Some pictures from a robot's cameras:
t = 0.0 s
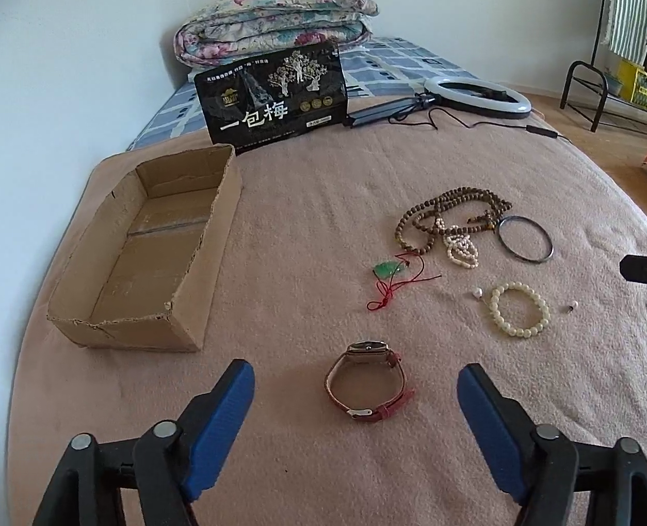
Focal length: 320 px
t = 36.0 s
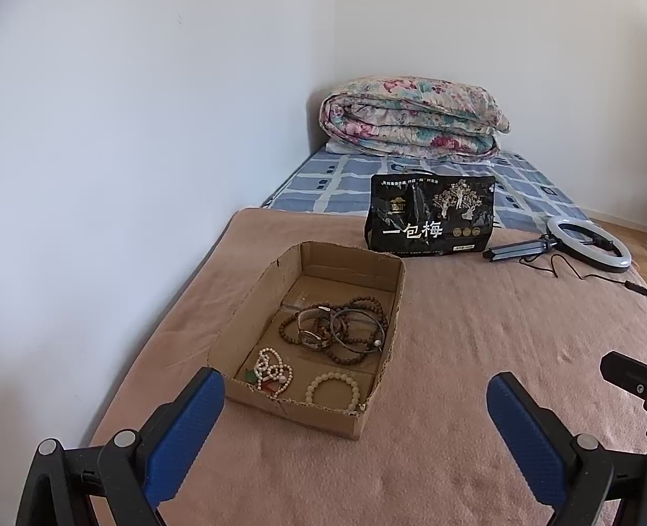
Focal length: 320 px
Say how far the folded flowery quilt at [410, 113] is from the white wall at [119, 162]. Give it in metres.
1.057 metres.

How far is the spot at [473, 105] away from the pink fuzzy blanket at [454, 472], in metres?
1.173 metres.

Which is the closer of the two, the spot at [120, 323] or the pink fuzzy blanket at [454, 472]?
The pink fuzzy blanket at [454, 472].

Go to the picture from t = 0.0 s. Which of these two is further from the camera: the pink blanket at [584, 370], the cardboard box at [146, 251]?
The cardboard box.

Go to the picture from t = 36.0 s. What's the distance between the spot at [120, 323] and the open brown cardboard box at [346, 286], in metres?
0.343 metres.

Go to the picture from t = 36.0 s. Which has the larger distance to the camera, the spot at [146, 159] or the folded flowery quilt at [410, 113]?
The folded flowery quilt at [410, 113].

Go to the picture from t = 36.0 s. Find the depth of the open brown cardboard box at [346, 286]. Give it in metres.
0.489 metres.

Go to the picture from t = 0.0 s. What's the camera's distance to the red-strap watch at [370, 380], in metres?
0.246 metres.

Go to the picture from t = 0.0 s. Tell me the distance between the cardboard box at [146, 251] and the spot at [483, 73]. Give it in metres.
2.074 metres.

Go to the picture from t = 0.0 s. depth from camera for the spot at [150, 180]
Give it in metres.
0.421 metres.

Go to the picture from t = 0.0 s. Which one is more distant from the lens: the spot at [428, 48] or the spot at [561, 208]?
The spot at [428, 48].

